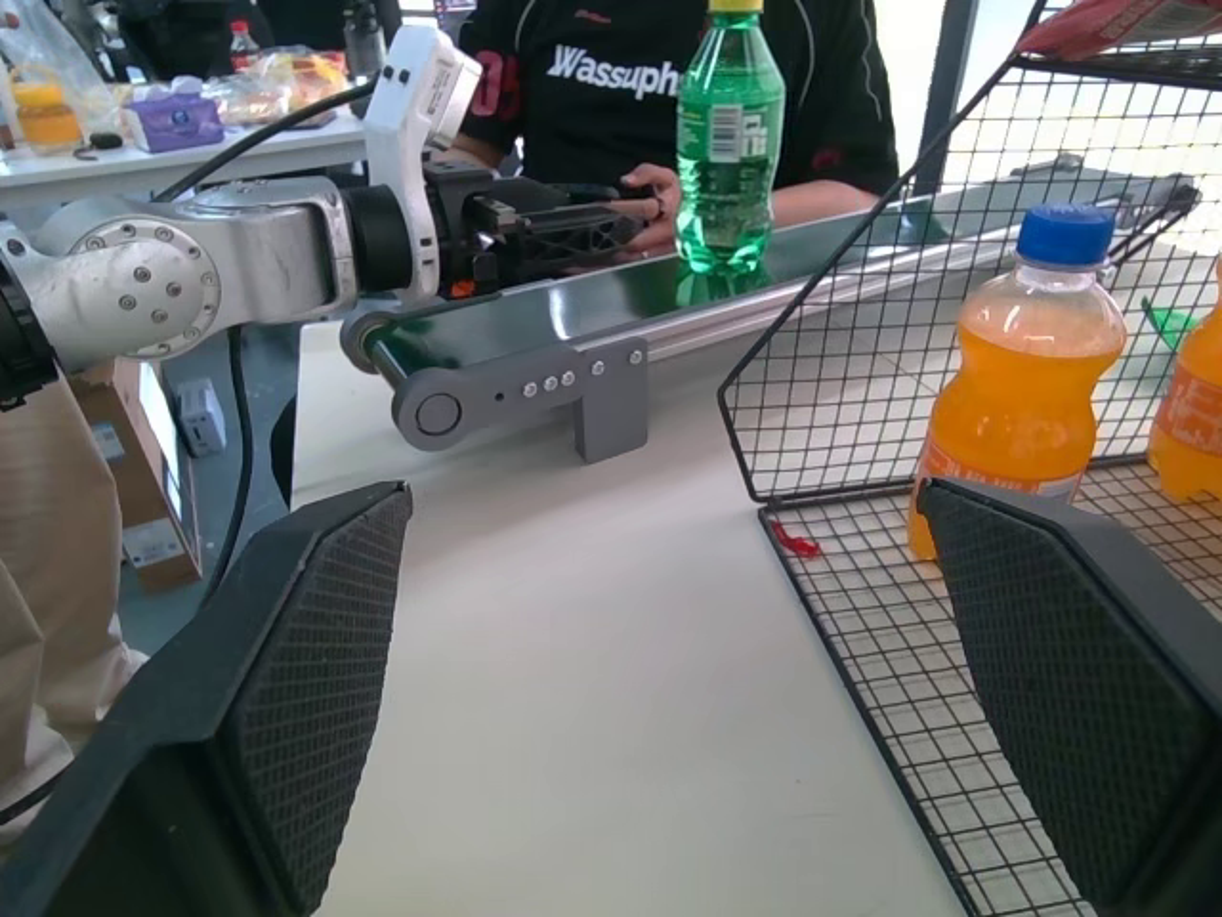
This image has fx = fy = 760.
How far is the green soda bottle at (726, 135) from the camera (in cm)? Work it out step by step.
Physical span ~ 6.0 cm
Edges: (678, 135), (779, 137)
Apparent span = sqrt((779 - 678)**2 + (137 - 135)**2) = 101 px
Distance from the camera = focal length * physical span / apparent span = 760 * 6.0 / 101 = 45.1 cm
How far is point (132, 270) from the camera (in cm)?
28.6
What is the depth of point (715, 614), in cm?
32.0
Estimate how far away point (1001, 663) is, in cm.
8.2
